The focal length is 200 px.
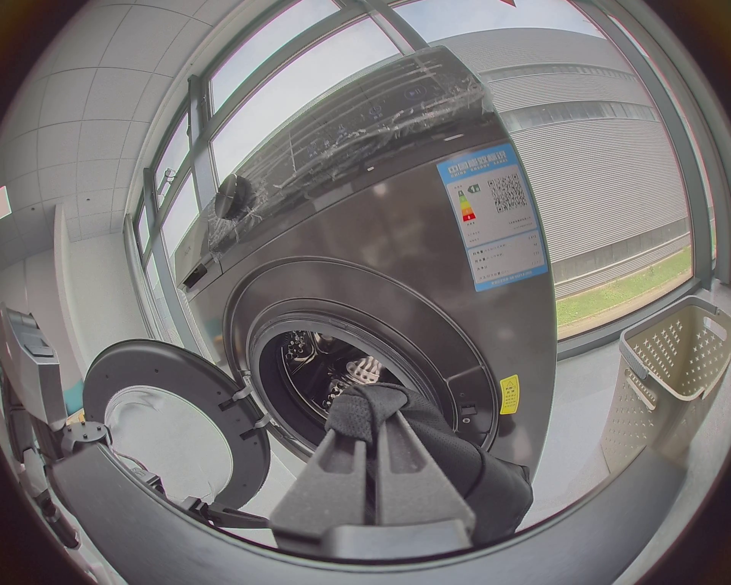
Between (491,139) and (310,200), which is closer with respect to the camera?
(491,139)

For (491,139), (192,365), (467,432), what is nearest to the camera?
(491,139)

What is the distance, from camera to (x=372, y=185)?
157mm

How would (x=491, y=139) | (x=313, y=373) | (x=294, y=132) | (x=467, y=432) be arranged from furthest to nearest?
(x=313, y=373) > (x=467, y=432) > (x=294, y=132) > (x=491, y=139)

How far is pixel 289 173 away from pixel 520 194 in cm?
21.0

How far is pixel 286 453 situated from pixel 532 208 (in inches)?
24.34

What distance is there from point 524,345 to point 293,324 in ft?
0.835

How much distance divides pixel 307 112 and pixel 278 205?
0.107 metres

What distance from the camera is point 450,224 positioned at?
0.147 meters

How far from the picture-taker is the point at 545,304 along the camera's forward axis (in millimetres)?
134

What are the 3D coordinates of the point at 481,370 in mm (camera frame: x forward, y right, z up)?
(172, 114, -77)

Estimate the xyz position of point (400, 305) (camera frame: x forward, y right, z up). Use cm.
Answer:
(18.5, 3.2, -1.3)

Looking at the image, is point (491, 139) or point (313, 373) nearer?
point (491, 139)

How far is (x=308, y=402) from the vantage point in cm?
40.7

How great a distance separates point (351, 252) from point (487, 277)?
0.397 ft

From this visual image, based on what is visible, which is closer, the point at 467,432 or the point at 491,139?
the point at 491,139

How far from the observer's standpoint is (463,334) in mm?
169

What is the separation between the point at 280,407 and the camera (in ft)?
1.125

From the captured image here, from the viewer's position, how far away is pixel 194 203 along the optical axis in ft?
3.529

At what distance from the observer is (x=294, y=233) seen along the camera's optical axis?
0.196 m

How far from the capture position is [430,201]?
147mm

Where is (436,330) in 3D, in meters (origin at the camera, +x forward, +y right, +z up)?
(0.179, 0.067, -0.036)

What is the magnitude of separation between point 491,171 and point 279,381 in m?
0.461
